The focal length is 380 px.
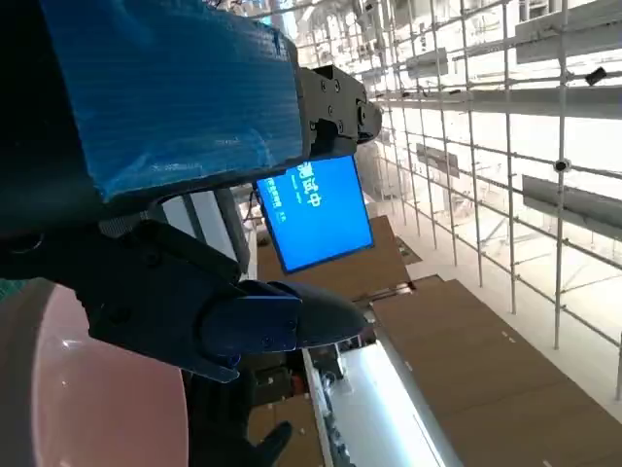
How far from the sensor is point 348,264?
3583 mm

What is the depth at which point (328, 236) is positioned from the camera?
1.320 meters

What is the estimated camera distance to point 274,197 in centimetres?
125.7

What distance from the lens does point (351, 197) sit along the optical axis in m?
1.290

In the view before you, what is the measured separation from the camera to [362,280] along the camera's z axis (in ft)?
11.568

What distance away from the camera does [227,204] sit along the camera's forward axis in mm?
1186

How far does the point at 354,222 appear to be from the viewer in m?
1.316

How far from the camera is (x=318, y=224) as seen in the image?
1302mm

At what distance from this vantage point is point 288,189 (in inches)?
49.40

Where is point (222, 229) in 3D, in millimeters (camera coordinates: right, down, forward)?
(-260, -20, 1134)
